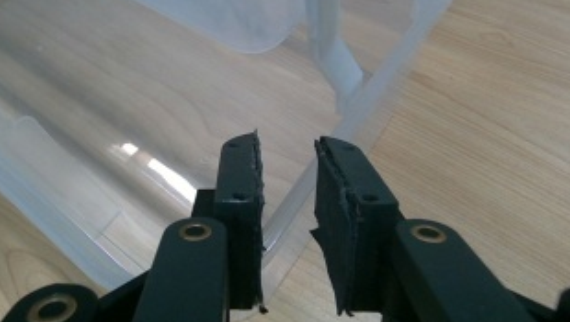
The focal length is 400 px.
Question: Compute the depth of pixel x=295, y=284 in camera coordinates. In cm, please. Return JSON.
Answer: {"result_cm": 19.9}

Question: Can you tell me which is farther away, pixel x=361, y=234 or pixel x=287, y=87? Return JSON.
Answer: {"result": "pixel x=287, y=87"}

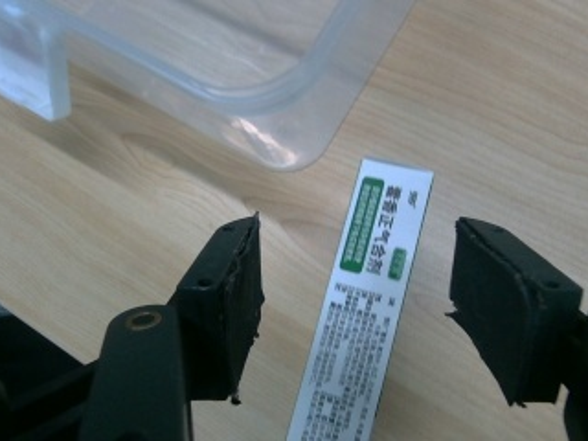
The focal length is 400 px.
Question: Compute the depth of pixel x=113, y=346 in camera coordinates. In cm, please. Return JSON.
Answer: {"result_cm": 6.6}

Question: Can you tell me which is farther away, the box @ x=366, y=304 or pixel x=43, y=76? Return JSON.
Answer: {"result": "pixel x=43, y=76"}

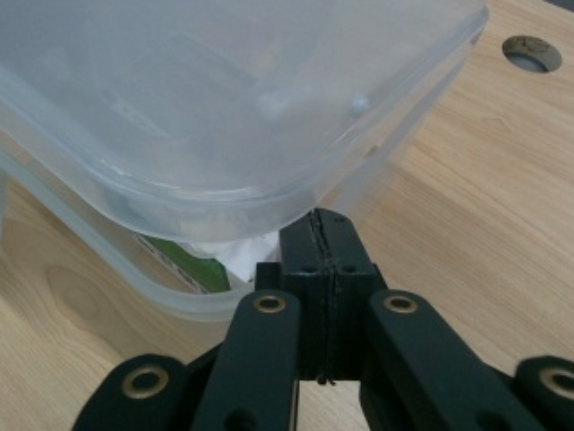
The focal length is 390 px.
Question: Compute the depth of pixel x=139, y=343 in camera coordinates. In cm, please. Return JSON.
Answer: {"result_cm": 20.4}

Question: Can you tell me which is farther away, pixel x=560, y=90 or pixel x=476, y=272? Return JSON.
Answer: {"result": "pixel x=560, y=90"}

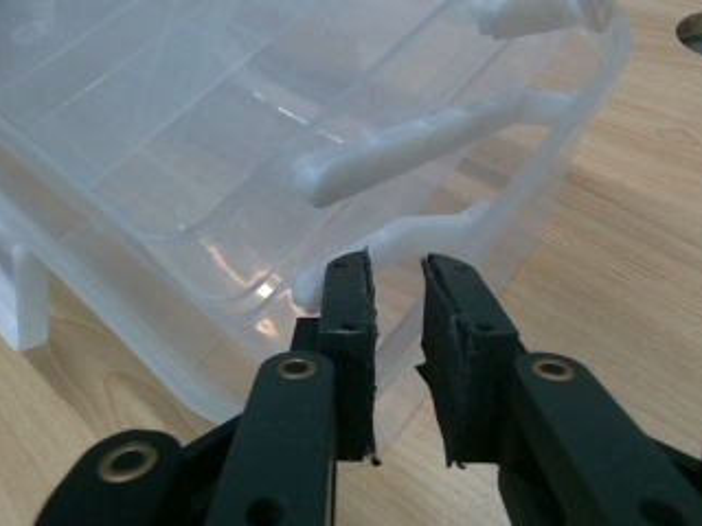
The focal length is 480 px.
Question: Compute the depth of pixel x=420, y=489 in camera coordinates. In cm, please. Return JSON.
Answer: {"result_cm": 18.4}

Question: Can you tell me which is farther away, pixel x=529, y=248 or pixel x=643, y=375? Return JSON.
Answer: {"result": "pixel x=529, y=248"}

